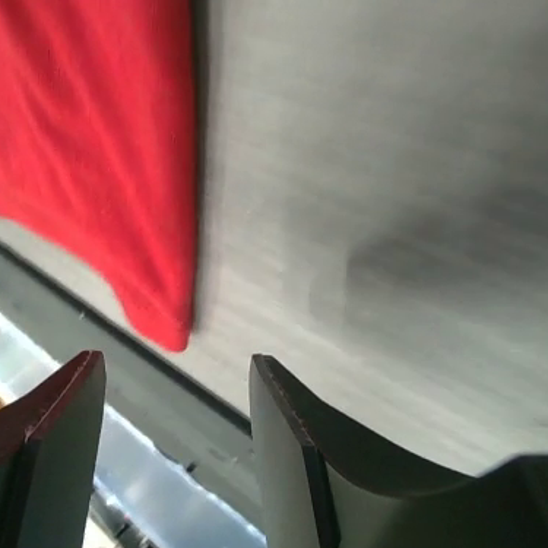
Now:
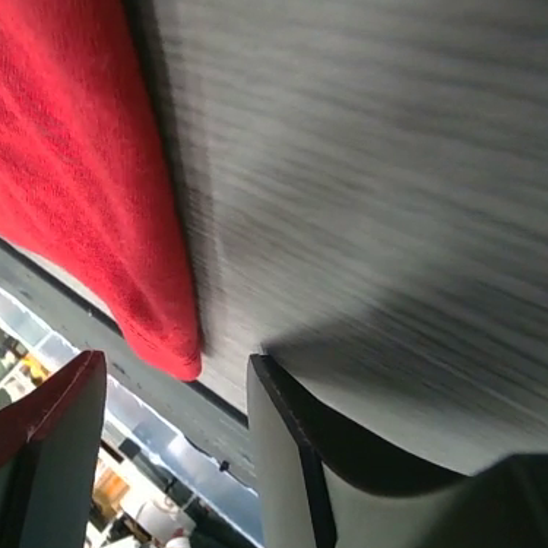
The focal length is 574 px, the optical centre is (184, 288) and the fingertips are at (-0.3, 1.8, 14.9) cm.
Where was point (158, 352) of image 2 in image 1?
[156, 320]
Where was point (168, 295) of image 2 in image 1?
[178, 257]
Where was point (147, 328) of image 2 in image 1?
[152, 291]
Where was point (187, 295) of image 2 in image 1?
[191, 261]
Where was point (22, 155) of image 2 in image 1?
[76, 136]
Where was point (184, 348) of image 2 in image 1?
[181, 311]
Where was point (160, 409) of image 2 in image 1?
[132, 417]
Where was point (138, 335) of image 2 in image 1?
[140, 305]
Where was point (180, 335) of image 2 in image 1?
[180, 295]
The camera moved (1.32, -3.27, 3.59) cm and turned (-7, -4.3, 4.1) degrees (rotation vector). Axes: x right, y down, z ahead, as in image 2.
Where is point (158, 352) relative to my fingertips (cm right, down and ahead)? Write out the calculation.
Match in image 1: (156, 320)
Lens distortion: small
Without the rotation = (156, 320) rotated by (7, 4.3, -4.1) degrees = (199, 250)
Disparity in y = 250 - 352 = -102 px
Pixels from centre = 250 - 288 = -38 px
Depth = (focal length * move down - pixels from centre * move ahead) / disparity = (574 * (-3.27) - (-38) * 3.59) / (-102) = (-1876.98 - (-136.42)) / (-102) = -1740.56 / (-102) = 17.1 cm
Right of the camera = (x - centre x) * depth / focal length = (158 - 184) * 17.1 / 574 = -0.8 cm
Down from the camera = (y - centre y) * depth / focal length = (352 - 288) * 17.1 / 574 = 1.9 cm
Offset = (right, down, depth) - fingertips = (-0.8, 1.9, 17.1) - (-0.3, 1.8, 14.9) = (-0.5, 0.1, 2.2) cm
Is that point where the fingertips would close? maybe
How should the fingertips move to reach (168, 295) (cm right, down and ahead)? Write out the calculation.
Match in image 1: (178, 257)
Lens distortion: small
Without the rotation = (178, 257) rotated by (7, 4.3, -4.1) degrees = (217, 185)
Disparity in y = 185 - 295 = -110 px
Pixels from centre = 185 - 288 = -103 px
Depth = (focal length * move down - pixels from centre * move ahead) / disparity = (574 * (-3.27) - (-103) * 3.59) / (-110) = (-1876.98 - (-369.77)) / (-110) = -1507.21 / (-110) = 13.7 cm
Right of the camera = (x - centre x) * depth / focal length = (168 - 184) * 13.7 / 574 = -0.4 cm
Down from the camera = (y - centre y) * depth / focal length = (295 - 288) * 13.7 / 574 = 0.2 cm
Offset = (right, down, depth) - fingertips = (-0.4, 0.2, 13.7) - (-0.3, 1.8, 14.9) = (-0.1, -1.6, -1.2) cm
Is that point where the fingertips would close? no
